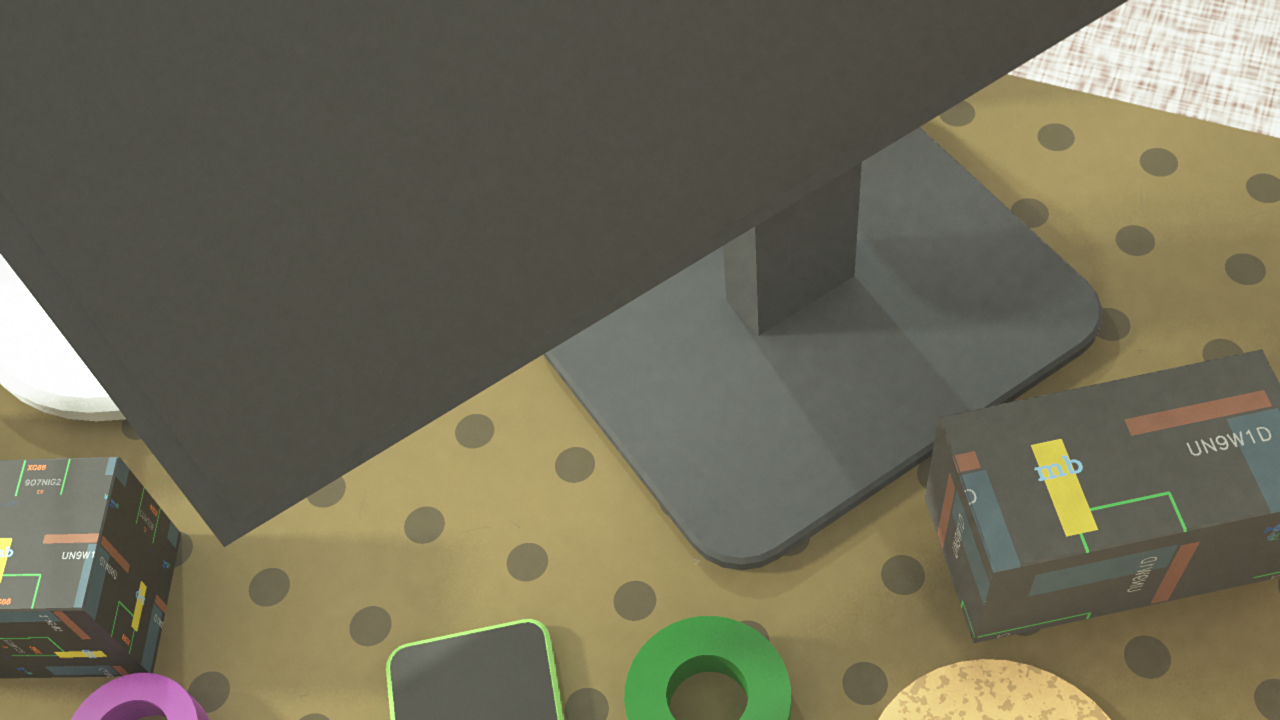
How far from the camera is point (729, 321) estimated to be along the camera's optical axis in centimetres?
67.1

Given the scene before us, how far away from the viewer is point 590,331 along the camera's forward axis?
67.4 cm

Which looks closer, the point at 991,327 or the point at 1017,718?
the point at 1017,718

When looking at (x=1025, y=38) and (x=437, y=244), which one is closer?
(x=437, y=244)

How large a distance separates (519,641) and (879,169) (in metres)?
0.29

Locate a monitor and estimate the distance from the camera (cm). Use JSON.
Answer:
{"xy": [517, 207], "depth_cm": 48.2}

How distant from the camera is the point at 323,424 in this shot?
19.83 inches

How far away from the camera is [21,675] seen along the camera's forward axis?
61.3 cm

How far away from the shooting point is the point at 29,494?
581mm

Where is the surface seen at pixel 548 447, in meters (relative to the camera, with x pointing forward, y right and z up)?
(0.655, -0.041, -0.039)

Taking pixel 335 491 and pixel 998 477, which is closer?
pixel 998 477

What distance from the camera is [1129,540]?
53.2 cm

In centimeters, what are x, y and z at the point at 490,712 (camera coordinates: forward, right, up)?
(58.3, -5.9, -14.0)

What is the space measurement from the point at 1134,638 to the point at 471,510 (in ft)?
0.92

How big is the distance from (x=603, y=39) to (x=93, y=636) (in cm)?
31.6

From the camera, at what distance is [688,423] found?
2.112 feet

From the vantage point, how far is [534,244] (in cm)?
50.1

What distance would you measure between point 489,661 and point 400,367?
15.0 cm
